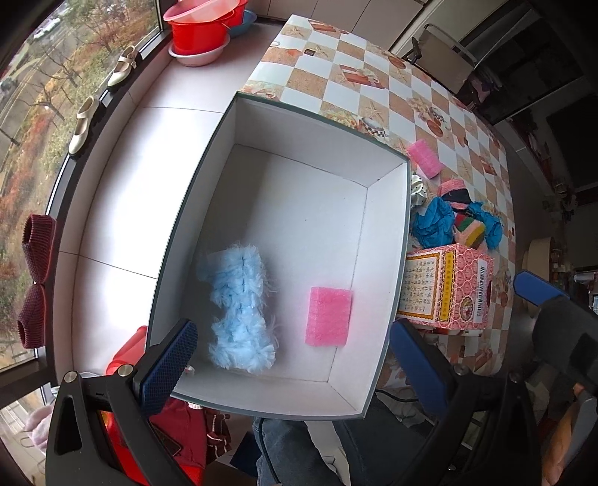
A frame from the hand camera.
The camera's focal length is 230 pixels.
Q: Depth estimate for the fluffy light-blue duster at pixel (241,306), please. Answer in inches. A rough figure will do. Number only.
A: 9
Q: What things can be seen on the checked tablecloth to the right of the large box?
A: There is a red and white patterned carton, some crumpled blue material, a pink spongy piece and a few small colourful items.
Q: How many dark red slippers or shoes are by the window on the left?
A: Two.
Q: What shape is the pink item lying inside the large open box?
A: It is roughly rectangular.
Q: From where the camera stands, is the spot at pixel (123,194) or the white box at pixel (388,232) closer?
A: white box
